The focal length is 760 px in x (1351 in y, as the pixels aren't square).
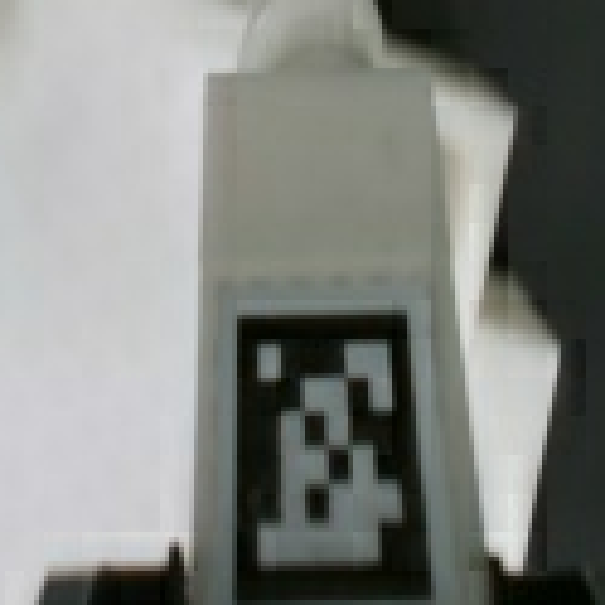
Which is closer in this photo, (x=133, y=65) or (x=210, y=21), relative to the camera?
(x=210, y=21)

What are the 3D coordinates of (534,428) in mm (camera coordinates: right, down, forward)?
(53, 16, 177)

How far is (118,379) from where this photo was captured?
0.190 meters

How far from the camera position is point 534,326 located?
0.186 metres

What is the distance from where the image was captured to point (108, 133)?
0.583ft

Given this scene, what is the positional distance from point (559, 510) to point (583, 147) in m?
0.057

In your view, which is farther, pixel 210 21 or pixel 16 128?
pixel 16 128

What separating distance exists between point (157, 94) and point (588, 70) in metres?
0.107

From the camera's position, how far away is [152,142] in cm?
17.9

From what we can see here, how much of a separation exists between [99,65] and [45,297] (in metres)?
0.035

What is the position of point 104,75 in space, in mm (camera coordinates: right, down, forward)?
(-46, -30, 175)

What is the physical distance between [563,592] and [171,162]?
4.86 inches

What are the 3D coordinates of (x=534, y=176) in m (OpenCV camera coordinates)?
(0.059, -0.018, 0.196)

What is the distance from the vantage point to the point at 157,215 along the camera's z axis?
0.183 metres

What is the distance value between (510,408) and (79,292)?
102mm

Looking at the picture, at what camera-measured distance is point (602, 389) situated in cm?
20.9

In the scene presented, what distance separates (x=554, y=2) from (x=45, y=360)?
0.134 metres

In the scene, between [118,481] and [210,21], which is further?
[118,481]

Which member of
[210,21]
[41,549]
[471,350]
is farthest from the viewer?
[41,549]

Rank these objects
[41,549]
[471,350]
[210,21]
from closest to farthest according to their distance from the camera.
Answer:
1. [210,21]
2. [471,350]
3. [41,549]

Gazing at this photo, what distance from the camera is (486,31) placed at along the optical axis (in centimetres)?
18.8

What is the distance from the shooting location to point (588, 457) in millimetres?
212

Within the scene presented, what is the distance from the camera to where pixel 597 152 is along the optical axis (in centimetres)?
19.7
